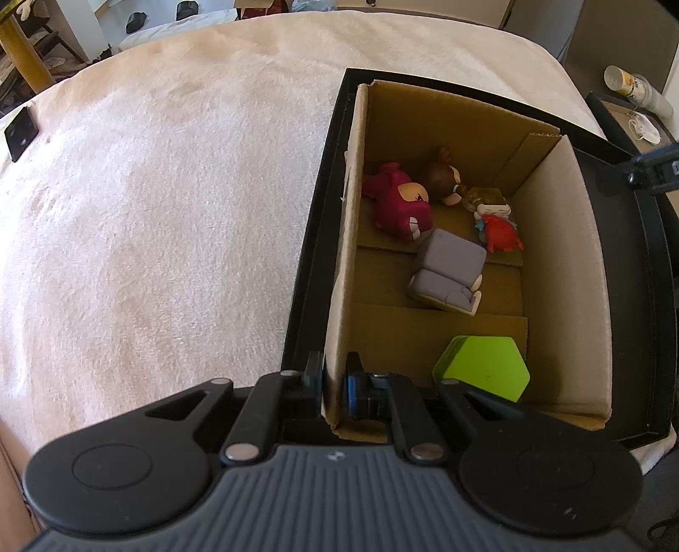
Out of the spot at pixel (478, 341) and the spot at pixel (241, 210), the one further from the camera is the spot at pixel (241, 210).
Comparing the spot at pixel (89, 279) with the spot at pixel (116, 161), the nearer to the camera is the spot at pixel (89, 279).
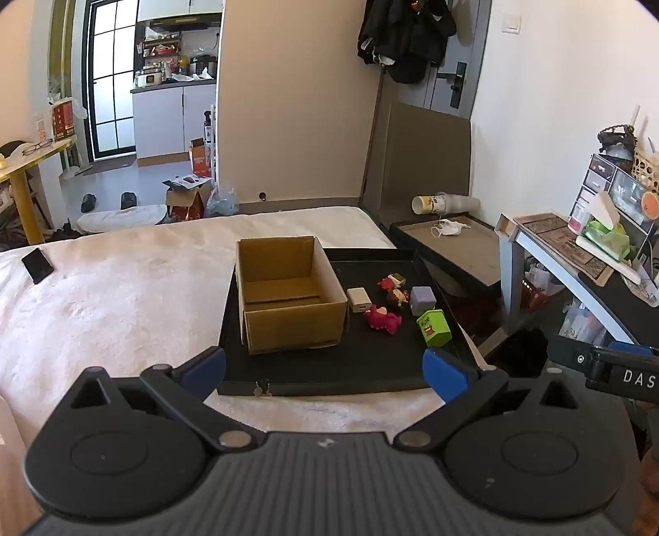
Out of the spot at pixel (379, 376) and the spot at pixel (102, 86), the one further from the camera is the spot at pixel (102, 86).
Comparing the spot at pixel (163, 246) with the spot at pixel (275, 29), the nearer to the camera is the spot at pixel (163, 246).
